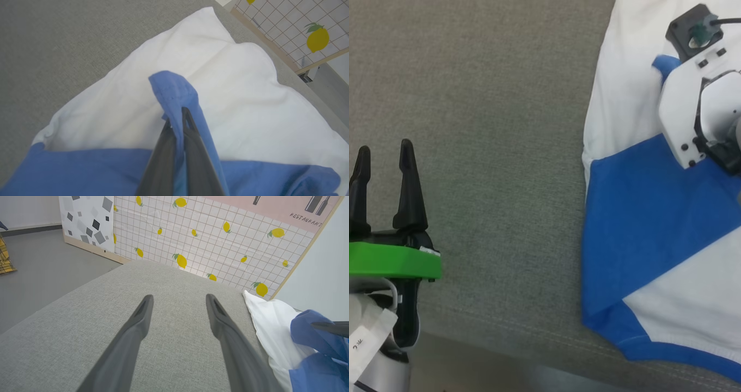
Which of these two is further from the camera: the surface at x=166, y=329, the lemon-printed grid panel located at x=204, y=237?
lemon-printed grid panel located at x=204, y=237
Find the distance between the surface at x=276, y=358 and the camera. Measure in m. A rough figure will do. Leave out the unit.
0.23
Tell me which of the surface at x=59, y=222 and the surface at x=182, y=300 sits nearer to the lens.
surface at x=182, y=300
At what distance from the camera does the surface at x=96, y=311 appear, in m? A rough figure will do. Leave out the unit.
0.25
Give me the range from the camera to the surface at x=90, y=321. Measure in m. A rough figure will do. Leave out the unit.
0.23
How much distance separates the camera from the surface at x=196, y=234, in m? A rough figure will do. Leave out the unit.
0.86
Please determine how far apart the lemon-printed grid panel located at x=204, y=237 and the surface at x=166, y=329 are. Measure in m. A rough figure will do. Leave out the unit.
0.77
